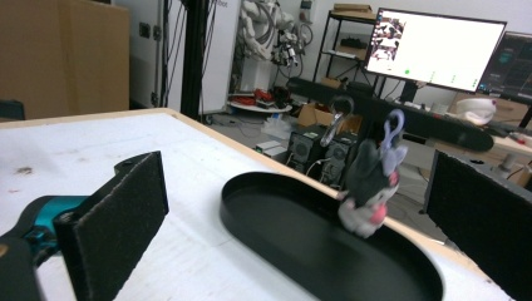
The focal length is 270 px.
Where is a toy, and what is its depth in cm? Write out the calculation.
Location: (372, 177)
Edges: (350, 230), (401, 111)
Apparent size = √((401 - 350)² + (230 - 111)²) = 129 px
Real size ≈ 15.4 cm
Depth = focal length × real size / apparent size = 270 × 15.4 / 129 = 32.2 cm
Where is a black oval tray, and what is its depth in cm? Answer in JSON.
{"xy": [277, 213], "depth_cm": 40.8}
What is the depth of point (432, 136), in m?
0.292
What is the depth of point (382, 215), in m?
0.325
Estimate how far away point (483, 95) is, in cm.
147.6
